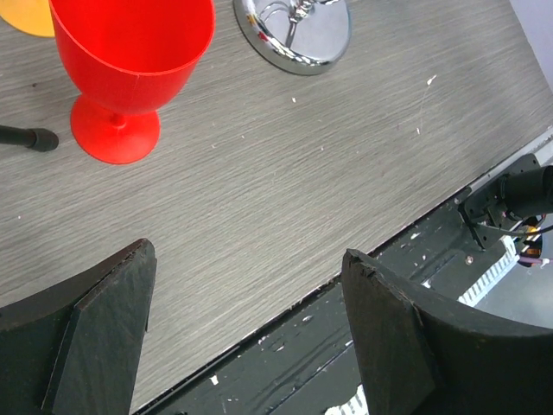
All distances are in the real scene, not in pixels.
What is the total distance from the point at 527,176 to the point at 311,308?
1.153 feet

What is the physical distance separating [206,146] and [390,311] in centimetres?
29.3

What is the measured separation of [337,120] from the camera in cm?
44.0

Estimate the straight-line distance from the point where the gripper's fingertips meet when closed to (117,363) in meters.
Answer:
0.06

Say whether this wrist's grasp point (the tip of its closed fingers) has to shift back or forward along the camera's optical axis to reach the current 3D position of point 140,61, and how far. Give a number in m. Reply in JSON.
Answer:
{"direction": "forward", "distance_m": 0.108}

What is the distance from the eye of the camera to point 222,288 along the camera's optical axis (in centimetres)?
34.2

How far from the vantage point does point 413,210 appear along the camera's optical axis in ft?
1.54

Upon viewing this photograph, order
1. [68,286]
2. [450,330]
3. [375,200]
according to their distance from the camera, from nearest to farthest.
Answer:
[450,330] → [68,286] → [375,200]

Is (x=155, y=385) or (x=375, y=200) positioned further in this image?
(x=375, y=200)

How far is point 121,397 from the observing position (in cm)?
10.8

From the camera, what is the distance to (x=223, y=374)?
12.87 inches

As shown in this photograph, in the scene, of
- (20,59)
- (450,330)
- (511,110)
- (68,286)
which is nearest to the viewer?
(450,330)

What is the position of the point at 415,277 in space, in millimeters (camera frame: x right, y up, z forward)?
(164, -82, 449)

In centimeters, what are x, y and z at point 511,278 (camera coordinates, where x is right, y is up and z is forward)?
(32.3, -9.8, 52.7)

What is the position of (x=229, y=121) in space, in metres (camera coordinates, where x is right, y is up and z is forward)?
(-0.048, 0.087, 0.376)

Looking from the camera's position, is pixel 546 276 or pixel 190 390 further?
pixel 546 276

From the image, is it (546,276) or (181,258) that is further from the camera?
(546,276)

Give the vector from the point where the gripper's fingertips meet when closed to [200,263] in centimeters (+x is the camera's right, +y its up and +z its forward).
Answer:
(-5.9, -3.2, 18.7)

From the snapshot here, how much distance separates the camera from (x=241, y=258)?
0.35m

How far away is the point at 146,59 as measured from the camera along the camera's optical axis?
25.3cm

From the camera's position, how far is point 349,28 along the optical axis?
0.45 m

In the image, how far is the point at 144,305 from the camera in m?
0.13

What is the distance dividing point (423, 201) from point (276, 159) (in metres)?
0.21

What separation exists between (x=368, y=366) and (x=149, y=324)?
0.24 meters

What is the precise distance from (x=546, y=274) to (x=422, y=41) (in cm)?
38.7

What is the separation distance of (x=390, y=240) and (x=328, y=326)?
13.2 centimetres

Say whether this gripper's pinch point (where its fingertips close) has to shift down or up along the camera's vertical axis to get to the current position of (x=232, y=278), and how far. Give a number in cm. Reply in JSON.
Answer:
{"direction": "down", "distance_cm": 4.8}
